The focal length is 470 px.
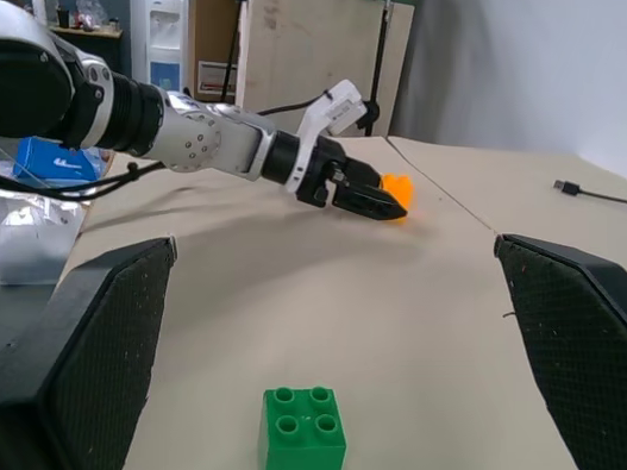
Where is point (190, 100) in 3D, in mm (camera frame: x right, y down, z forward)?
(-101, -111, 385)

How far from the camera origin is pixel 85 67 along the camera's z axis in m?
0.314

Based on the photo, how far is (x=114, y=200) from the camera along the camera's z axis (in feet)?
1.444

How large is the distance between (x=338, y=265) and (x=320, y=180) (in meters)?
0.091

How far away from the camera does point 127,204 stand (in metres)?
0.440

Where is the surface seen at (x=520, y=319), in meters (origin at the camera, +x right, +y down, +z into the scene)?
(0.042, 0.017, 0.094)

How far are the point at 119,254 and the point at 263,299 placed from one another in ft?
0.837

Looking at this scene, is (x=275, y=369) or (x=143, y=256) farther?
(x=275, y=369)

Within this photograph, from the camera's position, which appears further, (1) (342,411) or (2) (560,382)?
(1) (342,411)

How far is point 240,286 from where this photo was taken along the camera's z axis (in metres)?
0.347

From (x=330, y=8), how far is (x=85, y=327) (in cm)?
125.5

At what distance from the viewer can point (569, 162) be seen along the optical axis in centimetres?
83.2

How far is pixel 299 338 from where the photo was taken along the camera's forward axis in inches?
11.92

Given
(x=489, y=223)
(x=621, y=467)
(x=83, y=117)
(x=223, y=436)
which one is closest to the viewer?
(x=621, y=467)

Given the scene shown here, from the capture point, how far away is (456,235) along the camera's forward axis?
0.480 metres

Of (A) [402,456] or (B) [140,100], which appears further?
(B) [140,100]

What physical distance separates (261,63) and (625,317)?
1241 millimetres

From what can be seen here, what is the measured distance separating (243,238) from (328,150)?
4.50 inches

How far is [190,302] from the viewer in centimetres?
32.1

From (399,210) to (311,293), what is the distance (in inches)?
6.37

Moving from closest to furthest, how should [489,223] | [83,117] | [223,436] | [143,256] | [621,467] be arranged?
[621,467] → [143,256] → [223,436] → [83,117] → [489,223]

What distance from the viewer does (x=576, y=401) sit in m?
0.075

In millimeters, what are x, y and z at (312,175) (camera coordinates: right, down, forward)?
(-1, -55, 433)
